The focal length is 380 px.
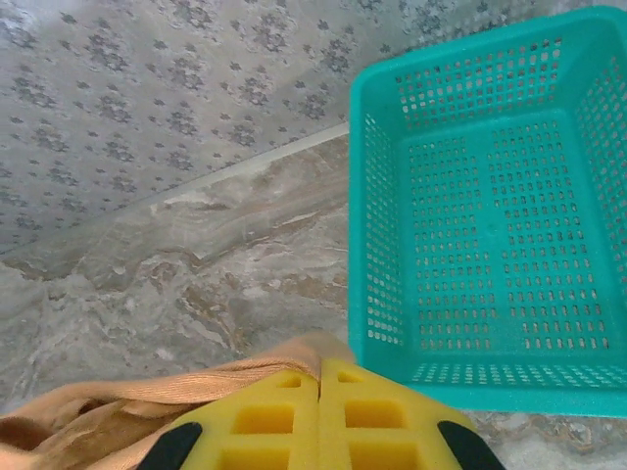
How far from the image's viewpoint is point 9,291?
2.320 feet

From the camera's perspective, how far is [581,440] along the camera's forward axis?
328 millimetres

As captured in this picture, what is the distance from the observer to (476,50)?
0.392 meters

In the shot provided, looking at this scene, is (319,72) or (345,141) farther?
(345,141)

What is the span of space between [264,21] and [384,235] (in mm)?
268

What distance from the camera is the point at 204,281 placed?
0.544 m

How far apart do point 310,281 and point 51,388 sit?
44.6 centimetres

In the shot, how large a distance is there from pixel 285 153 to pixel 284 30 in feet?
0.593

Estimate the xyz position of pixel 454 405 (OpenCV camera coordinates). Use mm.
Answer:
(104, 127, 283)

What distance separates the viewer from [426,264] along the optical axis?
17.06 inches

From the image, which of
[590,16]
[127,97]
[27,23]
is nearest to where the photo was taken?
[590,16]

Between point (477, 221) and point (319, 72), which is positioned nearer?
point (477, 221)

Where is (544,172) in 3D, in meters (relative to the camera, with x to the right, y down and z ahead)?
(0.253, -0.069, 0.418)

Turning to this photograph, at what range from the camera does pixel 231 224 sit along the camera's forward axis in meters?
0.563

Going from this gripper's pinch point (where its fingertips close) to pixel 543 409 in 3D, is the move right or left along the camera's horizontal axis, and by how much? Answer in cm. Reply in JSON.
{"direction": "right", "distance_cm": 15.7}

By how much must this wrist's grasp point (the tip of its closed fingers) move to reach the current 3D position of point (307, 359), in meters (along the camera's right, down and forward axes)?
(-0.003, -0.007, -0.005)

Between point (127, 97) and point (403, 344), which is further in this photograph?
point (127, 97)

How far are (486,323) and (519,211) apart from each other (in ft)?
0.421

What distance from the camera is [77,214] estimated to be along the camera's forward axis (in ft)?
2.285

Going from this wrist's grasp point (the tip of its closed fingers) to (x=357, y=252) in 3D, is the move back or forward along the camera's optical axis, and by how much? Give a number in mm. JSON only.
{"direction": "forward", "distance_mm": 263}

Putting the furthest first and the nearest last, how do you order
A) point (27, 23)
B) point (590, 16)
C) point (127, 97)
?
point (127, 97) → point (27, 23) → point (590, 16)

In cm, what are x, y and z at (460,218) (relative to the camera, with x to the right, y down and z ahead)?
(16.6, -1.9, 43.4)

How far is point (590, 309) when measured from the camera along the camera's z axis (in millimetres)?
357

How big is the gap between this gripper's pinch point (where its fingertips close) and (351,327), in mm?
246

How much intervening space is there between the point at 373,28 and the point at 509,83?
0.166 metres

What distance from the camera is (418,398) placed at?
7.1 centimetres

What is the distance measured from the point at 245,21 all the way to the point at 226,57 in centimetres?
5.1
